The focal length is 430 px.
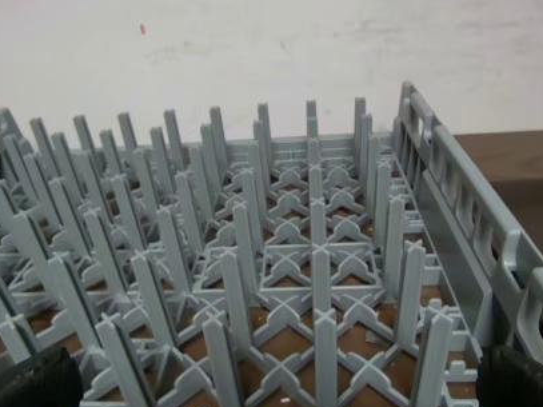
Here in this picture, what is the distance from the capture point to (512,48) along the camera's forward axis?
0.540 meters

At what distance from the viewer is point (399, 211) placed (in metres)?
0.283

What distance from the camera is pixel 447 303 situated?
1.025 ft

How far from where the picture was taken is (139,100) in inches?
23.30

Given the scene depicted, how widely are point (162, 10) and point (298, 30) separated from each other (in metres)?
0.168

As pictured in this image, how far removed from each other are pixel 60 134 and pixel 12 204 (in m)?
0.136

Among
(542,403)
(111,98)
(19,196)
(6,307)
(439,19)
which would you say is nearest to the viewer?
(542,403)

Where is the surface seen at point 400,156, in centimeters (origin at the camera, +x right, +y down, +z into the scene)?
(14.6, -5.3, 49.2)

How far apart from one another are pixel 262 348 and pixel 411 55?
0.424m

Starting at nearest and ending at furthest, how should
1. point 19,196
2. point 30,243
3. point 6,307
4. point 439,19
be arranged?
point 6,307, point 30,243, point 19,196, point 439,19

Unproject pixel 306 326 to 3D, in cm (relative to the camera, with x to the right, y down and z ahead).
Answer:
(2.4, 8.7, 30.3)

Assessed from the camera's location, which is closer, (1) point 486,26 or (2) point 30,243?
(2) point 30,243

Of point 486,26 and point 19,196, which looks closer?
point 19,196

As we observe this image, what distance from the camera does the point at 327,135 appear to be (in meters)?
0.546

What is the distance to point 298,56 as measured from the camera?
0.556 meters

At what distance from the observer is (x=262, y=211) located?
0.409 metres

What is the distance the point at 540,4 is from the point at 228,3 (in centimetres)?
37.1

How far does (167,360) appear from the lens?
0.280 meters

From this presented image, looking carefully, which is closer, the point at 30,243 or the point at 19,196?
the point at 30,243

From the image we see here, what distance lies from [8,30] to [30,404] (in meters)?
0.614

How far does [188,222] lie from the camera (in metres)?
0.365

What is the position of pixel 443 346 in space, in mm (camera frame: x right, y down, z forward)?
(80, 67, 199)

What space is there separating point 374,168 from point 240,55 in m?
0.267
